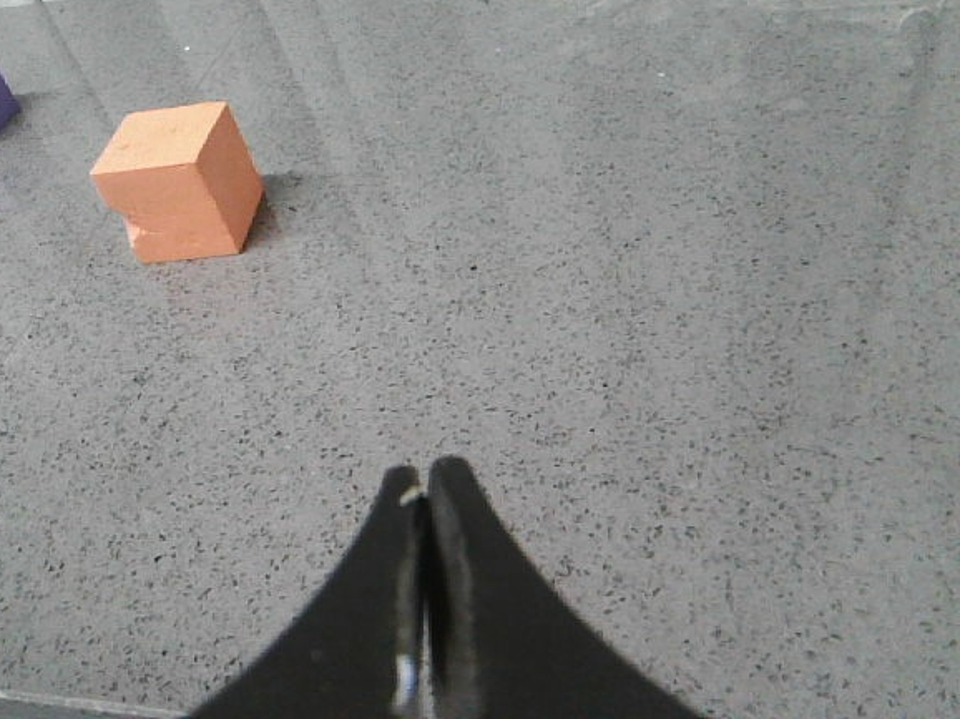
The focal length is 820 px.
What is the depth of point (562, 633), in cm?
7.2
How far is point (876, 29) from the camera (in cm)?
48.7
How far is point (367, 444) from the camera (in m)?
0.34
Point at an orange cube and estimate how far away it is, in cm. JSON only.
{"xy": [175, 170], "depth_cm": 41.2}
